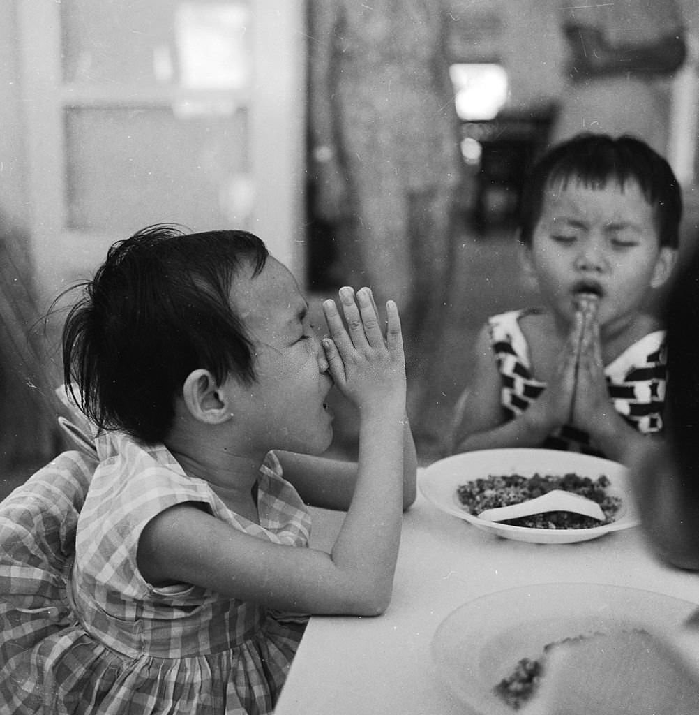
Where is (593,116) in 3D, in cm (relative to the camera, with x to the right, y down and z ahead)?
(34, -34, 111)

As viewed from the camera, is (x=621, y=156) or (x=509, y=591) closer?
(x=509, y=591)

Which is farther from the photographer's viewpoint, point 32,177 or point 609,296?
point 609,296

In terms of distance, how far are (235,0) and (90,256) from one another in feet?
1.15

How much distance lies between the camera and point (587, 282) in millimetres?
1163

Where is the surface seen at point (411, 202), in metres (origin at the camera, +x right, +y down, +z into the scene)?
(0.09, -0.23, 1.17)

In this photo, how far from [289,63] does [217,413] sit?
47cm

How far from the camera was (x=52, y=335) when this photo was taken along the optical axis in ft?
3.47

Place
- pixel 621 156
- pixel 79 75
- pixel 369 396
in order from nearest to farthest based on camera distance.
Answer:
pixel 369 396 → pixel 79 75 → pixel 621 156

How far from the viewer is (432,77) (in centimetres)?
105

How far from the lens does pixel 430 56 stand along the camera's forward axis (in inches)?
41.1

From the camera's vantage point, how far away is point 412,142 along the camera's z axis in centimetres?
110

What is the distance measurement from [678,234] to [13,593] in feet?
3.20

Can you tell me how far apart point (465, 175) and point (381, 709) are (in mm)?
814

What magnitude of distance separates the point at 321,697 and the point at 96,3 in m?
0.78

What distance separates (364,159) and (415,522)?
52 centimetres

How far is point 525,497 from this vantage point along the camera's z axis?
2.85 ft

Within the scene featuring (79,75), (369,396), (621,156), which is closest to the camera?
(369,396)

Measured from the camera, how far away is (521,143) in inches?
44.3

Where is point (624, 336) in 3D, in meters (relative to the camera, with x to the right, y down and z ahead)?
(0.42, -0.03, 1.19)

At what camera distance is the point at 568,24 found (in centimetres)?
102

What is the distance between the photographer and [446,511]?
793 mm

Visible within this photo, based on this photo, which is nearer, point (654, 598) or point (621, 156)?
point (654, 598)
